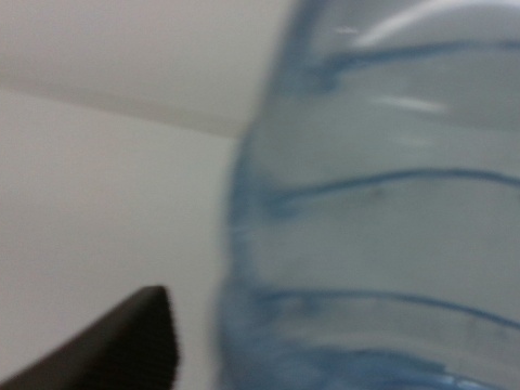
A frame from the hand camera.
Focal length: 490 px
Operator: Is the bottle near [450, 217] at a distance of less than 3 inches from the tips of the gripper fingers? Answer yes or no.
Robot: no
